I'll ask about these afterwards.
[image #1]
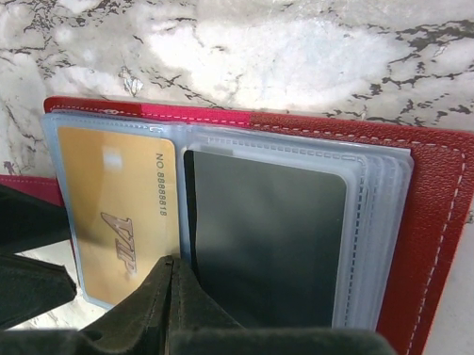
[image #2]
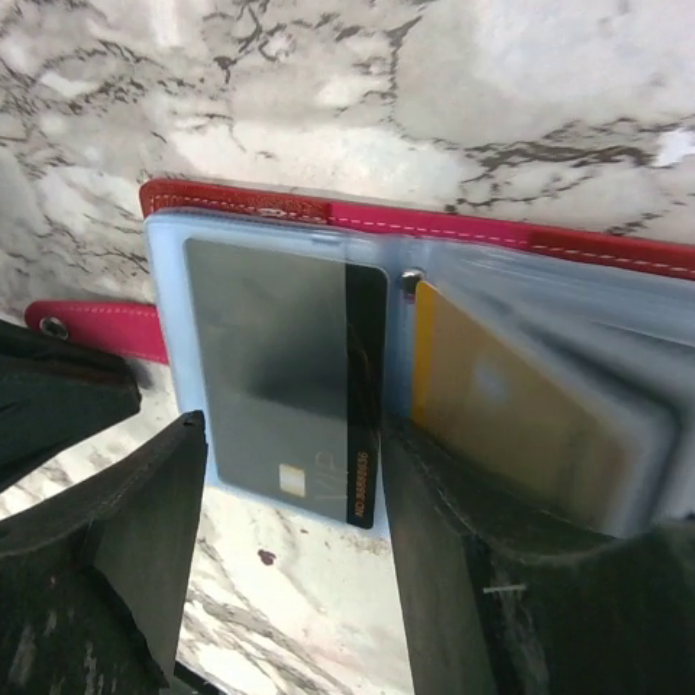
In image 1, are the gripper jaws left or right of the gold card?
right
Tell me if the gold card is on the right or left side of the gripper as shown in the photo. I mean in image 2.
right
